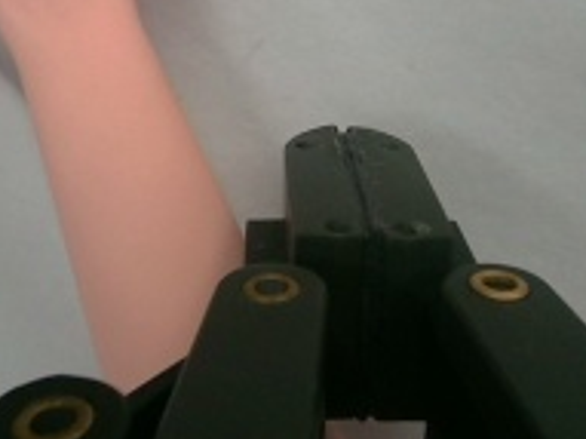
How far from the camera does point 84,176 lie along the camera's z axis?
0.300 ft

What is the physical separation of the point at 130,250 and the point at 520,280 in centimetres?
5.0

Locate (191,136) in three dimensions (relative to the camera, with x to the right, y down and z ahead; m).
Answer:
(-0.015, -0.012, 0.097)

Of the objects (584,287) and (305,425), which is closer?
(305,425)

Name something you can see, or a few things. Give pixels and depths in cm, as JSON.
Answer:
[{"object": "handle", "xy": [124, 173], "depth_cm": 9.1}]

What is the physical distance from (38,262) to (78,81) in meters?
0.04

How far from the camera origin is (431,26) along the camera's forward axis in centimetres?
12.0

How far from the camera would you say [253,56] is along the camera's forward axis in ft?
0.40

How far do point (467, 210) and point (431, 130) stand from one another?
1.5 centimetres

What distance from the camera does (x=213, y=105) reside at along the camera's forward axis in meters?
0.12

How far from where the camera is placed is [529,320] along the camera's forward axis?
6.9 centimetres

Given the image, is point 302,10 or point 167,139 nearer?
point 167,139

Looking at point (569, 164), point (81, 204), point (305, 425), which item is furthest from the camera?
point (569, 164)

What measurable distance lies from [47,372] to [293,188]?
0.06m

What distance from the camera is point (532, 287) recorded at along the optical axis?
75 millimetres

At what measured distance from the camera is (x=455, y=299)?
0.07 m

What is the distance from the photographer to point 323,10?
123 mm

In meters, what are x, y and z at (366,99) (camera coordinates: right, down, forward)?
(0.013, -0.021, 0.118)
